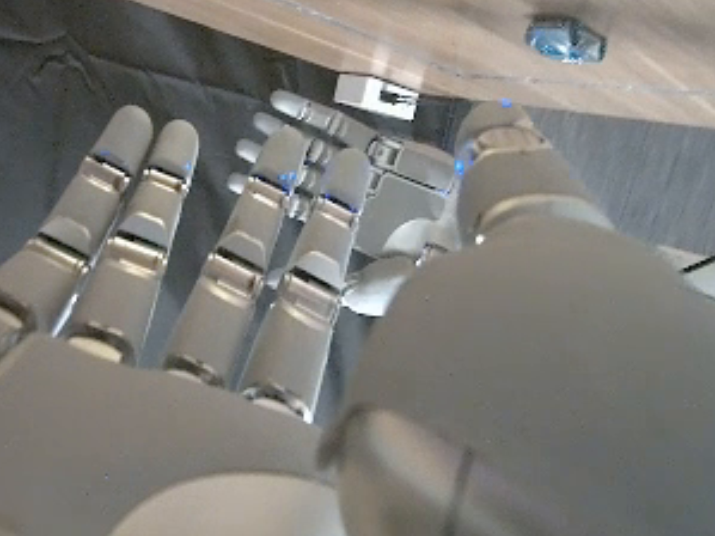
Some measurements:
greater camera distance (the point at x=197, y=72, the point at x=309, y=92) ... the point at x=309, y=92
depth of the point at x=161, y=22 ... 692 mm
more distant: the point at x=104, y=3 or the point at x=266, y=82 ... the point at x=266, y=82
